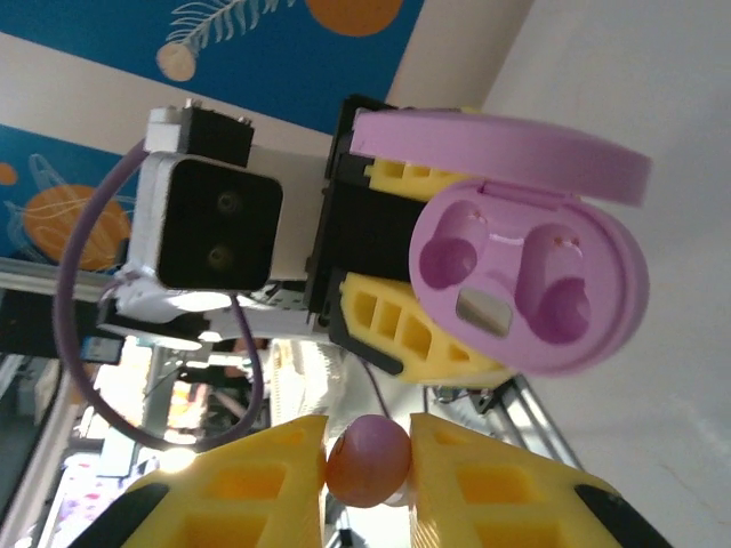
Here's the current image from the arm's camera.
Does the point at column 80, row 490 appear closer to the camera than the charging case near column 525, row 285 in this picture?
[a] Yes
[b] No
[b]
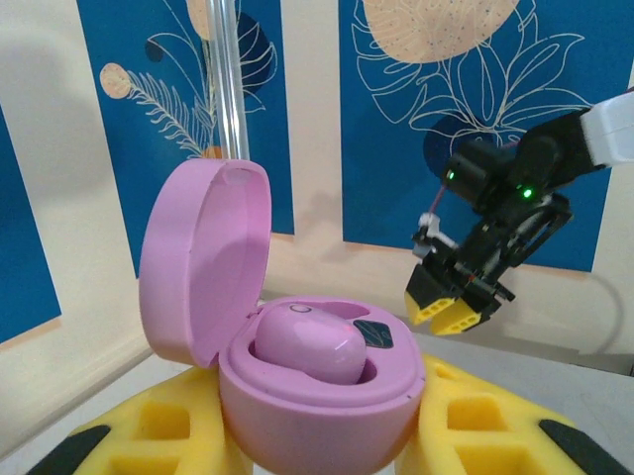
Does the point at column 593, row 149 appear closer to the camera than the lid near column 204, row 261 in this picture?
[a] Yes
[b] No
[b]
